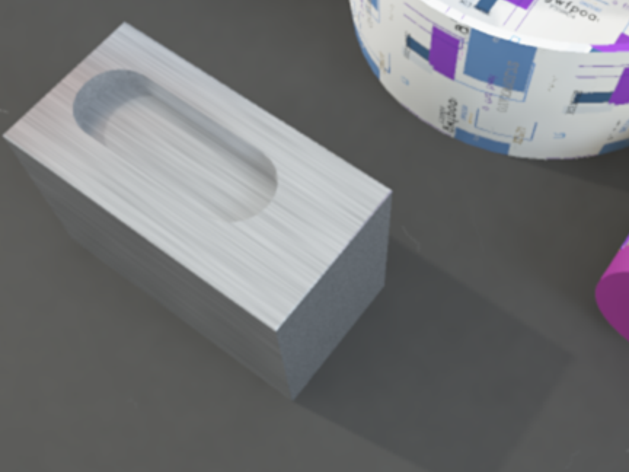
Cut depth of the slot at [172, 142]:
1 centimeter
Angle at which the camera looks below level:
63°
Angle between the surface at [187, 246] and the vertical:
90°
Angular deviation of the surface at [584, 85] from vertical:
2°
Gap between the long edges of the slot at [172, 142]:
3 centimeters
